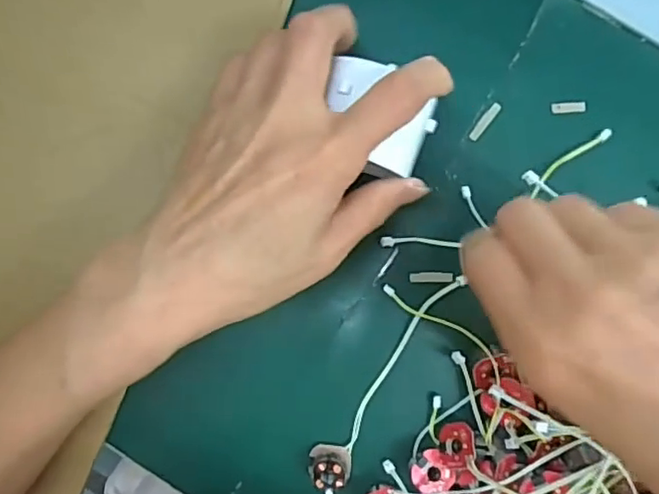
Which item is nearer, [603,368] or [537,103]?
[603,368]

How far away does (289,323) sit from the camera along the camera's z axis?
0.894 feet

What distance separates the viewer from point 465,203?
274mm

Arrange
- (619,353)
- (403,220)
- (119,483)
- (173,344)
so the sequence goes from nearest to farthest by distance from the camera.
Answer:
(619,353) → (173,344) → (403,220) → (119,483)

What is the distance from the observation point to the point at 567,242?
0.195 metres

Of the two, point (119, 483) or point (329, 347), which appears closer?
point (329, 347)

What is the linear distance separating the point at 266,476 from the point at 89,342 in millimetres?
120

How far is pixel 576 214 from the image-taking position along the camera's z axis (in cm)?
20.1

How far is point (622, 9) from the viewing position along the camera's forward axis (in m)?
0.275

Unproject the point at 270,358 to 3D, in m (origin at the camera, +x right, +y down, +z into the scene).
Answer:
(-0.028, 0.052, 0.273)

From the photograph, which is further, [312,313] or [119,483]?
[119,483]

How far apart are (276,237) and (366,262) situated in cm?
7.8

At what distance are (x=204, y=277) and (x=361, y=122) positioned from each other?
78 millimetres

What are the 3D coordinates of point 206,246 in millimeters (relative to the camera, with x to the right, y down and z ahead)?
(-44, 0, 202)

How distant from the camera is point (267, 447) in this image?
0.278 m

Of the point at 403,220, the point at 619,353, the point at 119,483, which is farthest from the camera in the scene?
the point at 119,483

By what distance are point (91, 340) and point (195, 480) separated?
11.0cm

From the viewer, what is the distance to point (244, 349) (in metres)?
0.269

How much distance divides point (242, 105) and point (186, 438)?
0.159 metres

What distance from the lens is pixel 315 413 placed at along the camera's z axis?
11.01 inches

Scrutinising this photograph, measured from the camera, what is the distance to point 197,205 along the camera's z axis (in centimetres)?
20.7

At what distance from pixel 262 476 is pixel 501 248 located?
6.28 inches

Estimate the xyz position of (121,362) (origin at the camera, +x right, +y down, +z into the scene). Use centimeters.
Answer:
(-7.5, 4.2, 20.5)
